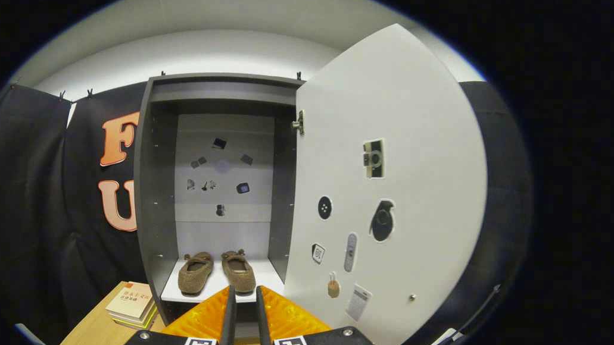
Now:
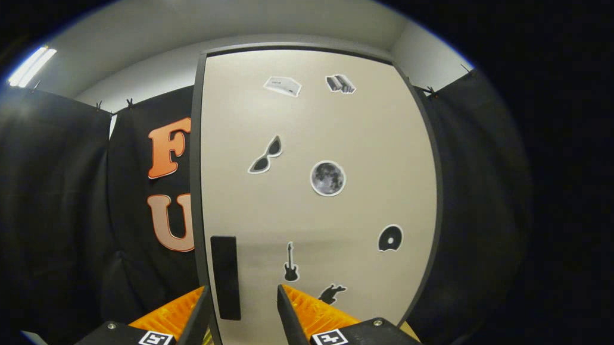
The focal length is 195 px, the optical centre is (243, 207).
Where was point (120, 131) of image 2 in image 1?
[77, 120]
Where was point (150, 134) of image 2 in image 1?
[105, 124]
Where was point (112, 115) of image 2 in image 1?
[72, 103]
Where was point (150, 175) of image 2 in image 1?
[102, 163]
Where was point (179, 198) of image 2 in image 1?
[126, 184]
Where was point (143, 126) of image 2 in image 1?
[98, 117]
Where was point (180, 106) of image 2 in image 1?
[134, 99]
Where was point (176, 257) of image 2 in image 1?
[123, 237]
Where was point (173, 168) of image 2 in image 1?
[122, 157]
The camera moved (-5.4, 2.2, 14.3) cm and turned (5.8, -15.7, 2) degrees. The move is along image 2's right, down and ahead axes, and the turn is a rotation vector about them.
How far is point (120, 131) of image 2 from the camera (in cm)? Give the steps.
In image 1: (77, 120)
Lens distortion: too large to triangulate
Estimated depth ≈ 93.2 cm
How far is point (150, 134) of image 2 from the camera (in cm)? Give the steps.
In image 1: (105, 124)
Lens distortion: too large to triangulate
Estimated depth ≈ 88.0 cm
